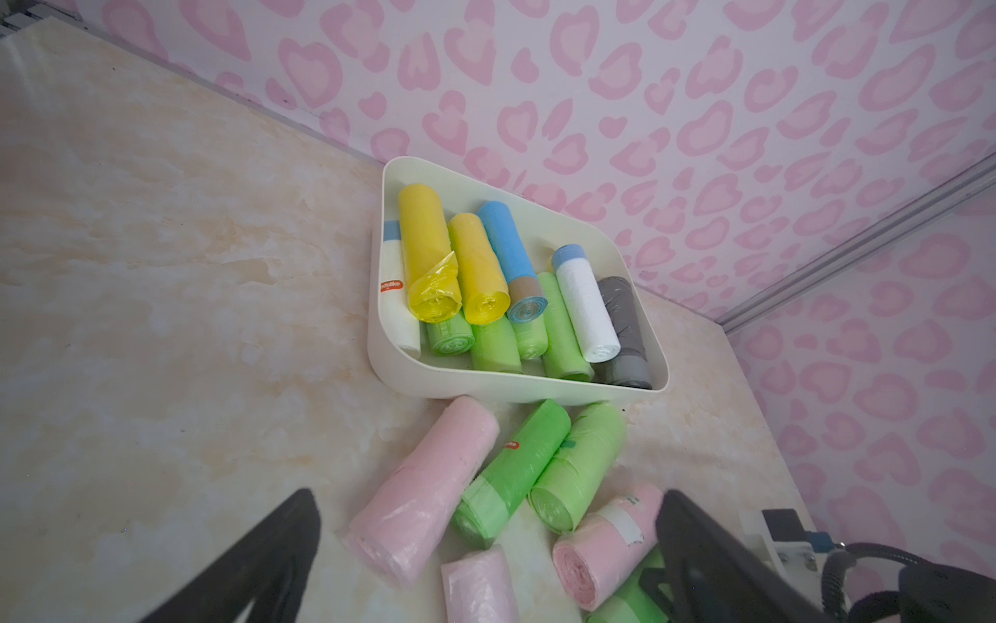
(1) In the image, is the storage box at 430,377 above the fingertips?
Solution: Yes.
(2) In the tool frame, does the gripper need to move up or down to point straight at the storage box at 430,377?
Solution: To aim directly at the storage box at 430,377, the end effector must shift, in its own frame, down.
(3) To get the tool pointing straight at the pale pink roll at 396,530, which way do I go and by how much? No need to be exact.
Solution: Correction is 60 mm to the left and 139 mm down.
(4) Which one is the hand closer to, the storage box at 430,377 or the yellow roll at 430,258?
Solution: It's the storage box.
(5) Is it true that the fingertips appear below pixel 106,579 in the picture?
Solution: No.
